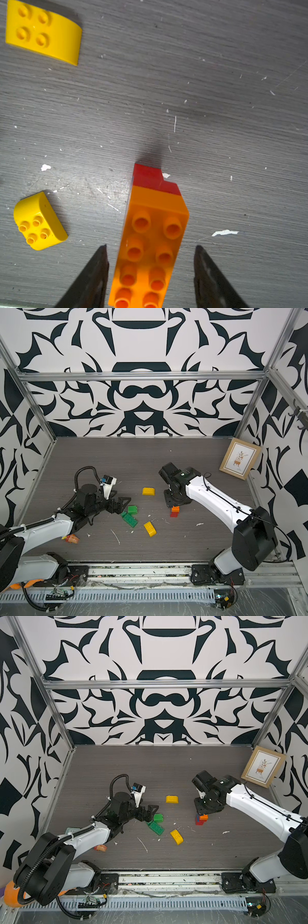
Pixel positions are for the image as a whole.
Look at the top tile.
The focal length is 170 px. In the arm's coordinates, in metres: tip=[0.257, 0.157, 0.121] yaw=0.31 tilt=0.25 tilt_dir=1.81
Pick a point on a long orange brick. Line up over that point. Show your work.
Long orange brick: pixel (150, 248)
Going straight down, the gripper lands at: (155, 253)
Error right in the image ~ -0.002 m
Error up in the image ~ 0.003 m
Image right, in the arm's axes = (cos(yaw), sin(yaw)) = (cos(0.31), sin(0.31)) = (0.952, 0.305)
Image up, in the arm's axes = (-sin(yaw), cos(yaw)) = (-0.305, 0.952)
Move = error right * image right + error up * image up = -0.002 * (0.952, 0.305) + 0.003 * (-0.305, 0.952) = (-0.003, 0.002) m
New position = tip + move = (0.257, 0.157) + (-0.003, 0.002) = (0.254, 0.159) m
Distance to move = sqrt((-0.003)**2 + 0.002**2) = 0.004 m
Lined up already (within 0.02 m)? 0.004 < 0.02, so yes
